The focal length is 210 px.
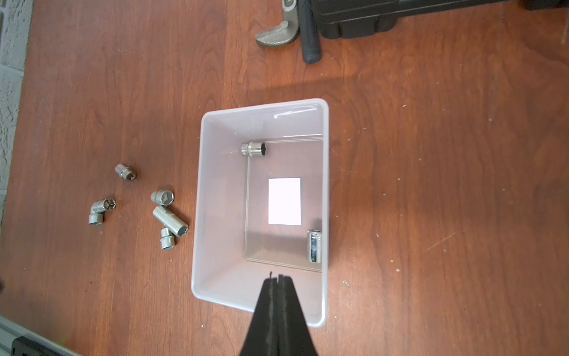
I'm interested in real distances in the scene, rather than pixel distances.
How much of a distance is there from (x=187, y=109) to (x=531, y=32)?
0.354m

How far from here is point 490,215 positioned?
0.178 metres

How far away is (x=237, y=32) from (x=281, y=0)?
6.5 cm

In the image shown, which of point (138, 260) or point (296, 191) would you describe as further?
point (138, 260)

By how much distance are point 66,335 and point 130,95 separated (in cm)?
36.6

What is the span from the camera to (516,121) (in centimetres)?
17.7

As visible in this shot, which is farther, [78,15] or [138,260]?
[78,15]

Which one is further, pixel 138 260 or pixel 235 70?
pixel 138 260

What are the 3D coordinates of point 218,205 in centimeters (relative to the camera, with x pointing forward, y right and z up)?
(20.1, -6.3, -2.4)

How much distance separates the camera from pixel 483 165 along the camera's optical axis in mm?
182

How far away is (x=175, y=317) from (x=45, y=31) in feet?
2.118

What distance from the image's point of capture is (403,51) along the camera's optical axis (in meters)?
0.204

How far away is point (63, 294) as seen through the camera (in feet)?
1.125

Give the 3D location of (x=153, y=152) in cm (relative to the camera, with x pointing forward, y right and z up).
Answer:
(30.4, -19.1, 3.5)

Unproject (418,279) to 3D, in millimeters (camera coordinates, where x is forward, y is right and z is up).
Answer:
(189, 115, -81)

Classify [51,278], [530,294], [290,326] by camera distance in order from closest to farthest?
[290,326], [530,294], [51,278]

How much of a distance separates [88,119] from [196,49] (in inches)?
9.80

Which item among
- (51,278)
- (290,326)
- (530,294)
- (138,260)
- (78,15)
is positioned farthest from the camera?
(78,15)

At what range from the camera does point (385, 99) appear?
20.7 cm

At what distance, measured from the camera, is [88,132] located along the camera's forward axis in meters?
0.364

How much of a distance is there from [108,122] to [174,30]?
18.1 centimetres

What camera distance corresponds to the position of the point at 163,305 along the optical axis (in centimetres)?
27.7

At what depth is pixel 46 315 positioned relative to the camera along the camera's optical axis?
1.153 ft
